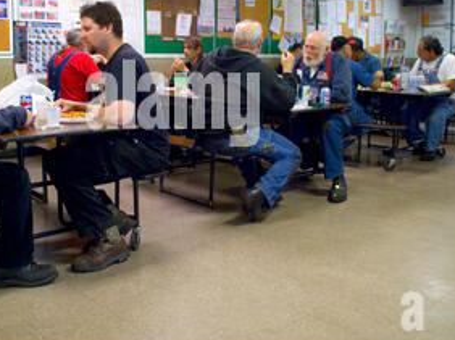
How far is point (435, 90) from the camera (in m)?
5.13
